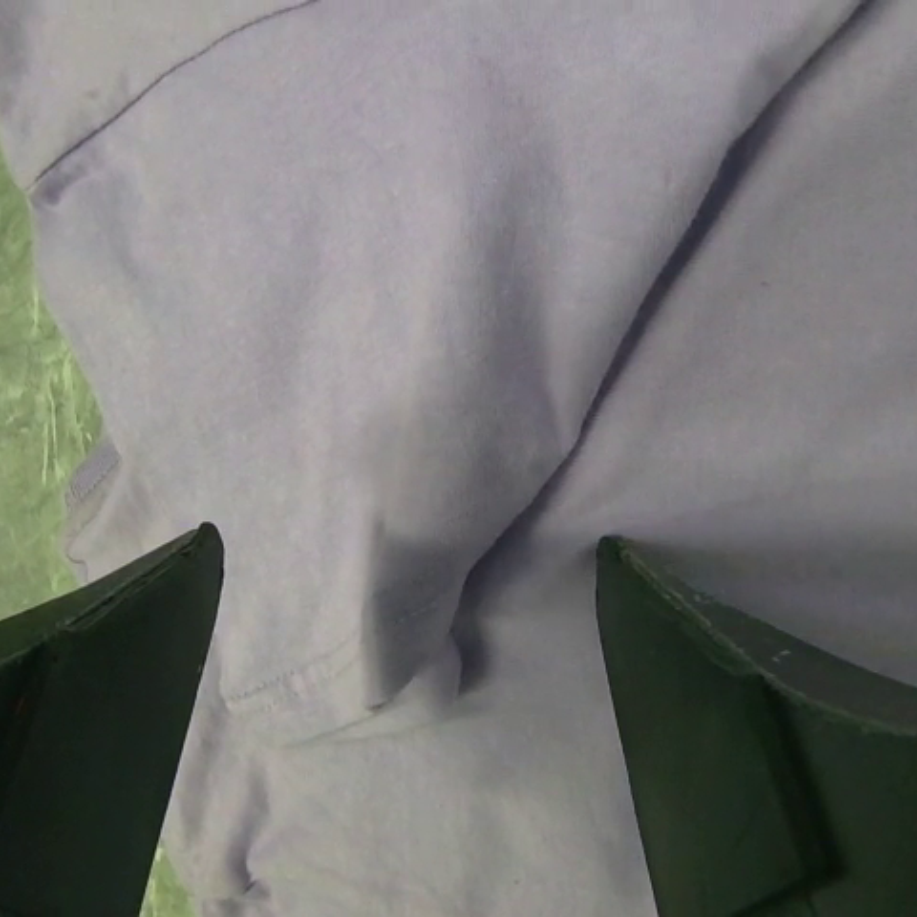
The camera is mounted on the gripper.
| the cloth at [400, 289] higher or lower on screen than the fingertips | higher |
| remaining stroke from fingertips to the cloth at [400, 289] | 45 millimeters |
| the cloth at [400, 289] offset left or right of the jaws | 2 millimeters left |
